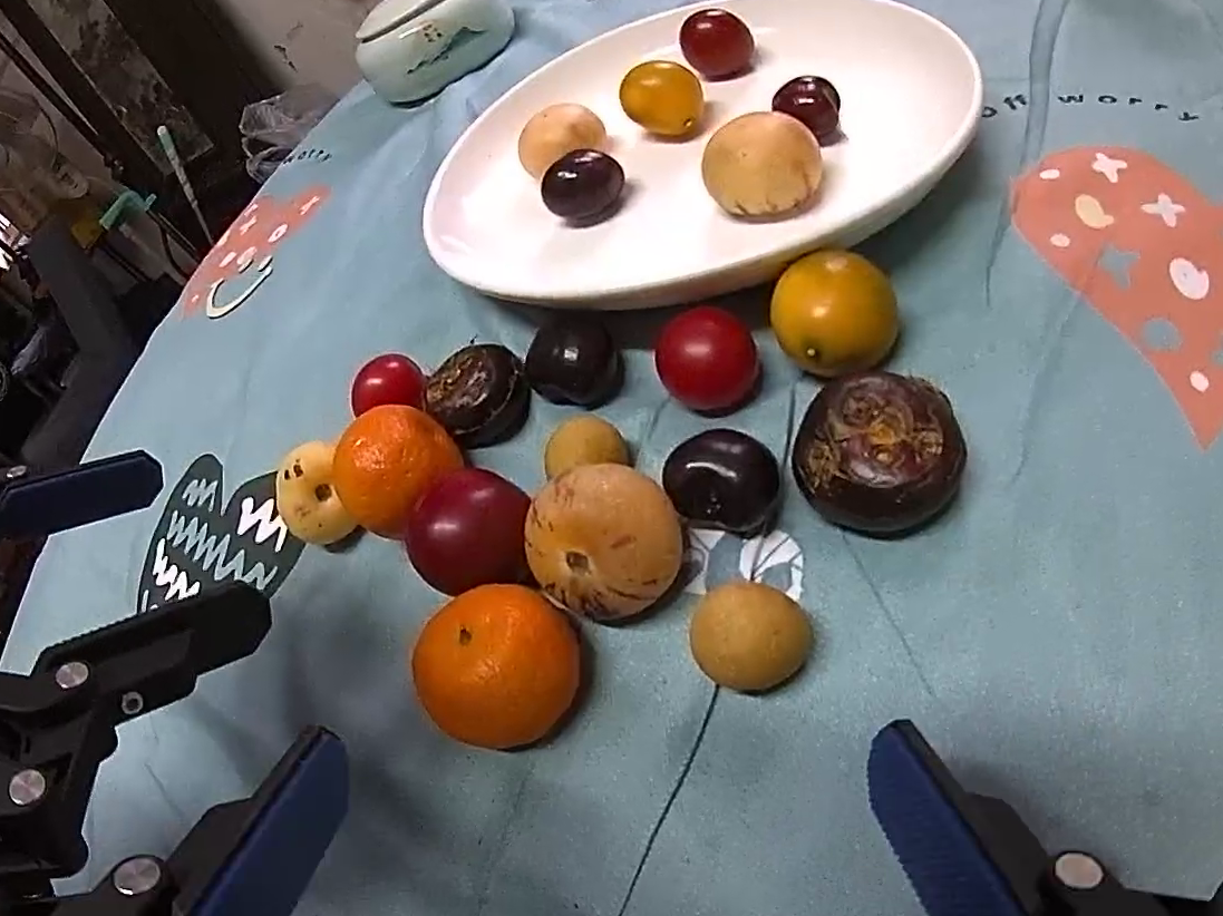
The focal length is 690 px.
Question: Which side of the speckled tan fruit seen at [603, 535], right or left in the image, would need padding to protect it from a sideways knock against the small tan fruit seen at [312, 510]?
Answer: left

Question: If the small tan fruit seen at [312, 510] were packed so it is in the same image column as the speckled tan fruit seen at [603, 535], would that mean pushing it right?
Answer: yes

